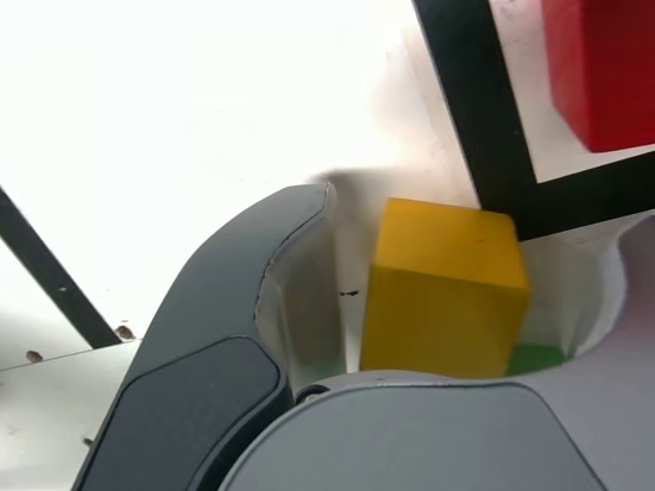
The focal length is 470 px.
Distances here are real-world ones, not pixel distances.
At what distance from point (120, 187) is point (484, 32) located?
133 mm

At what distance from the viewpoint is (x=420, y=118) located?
0.444 feet

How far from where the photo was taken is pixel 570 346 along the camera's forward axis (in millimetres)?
164

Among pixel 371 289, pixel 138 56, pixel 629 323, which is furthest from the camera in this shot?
pixel 138 56

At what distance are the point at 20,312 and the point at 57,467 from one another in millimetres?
132

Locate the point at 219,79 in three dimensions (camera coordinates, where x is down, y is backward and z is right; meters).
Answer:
(-0.051, -0.142, -0.033)

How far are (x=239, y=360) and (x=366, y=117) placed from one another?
91mm

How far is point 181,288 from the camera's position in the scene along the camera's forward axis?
3.45 inches

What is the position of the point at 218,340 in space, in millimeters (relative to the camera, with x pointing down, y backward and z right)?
(15, -76, -18)

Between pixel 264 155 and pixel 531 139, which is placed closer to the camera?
pixel 531 139

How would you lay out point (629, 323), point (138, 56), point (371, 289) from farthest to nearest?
point (138, 56), point (371, 289), point (629, 323)

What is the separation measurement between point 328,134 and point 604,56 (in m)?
0.079

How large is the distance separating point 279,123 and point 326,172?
0.071 ft

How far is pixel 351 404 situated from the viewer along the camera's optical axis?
0.196 feet

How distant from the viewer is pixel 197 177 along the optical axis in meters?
0.162

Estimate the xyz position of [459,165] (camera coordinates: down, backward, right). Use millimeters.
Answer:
(-24, -140, 40)

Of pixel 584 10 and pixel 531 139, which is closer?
pixel 584 10

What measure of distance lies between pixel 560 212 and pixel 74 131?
0.543ft

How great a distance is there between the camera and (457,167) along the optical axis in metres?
0.140

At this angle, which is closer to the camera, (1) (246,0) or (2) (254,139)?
(1) (246,0)

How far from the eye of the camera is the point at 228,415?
0.065 metres

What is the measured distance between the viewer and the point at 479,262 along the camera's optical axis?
4.80 inches

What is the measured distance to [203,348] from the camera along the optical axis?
7.5cm
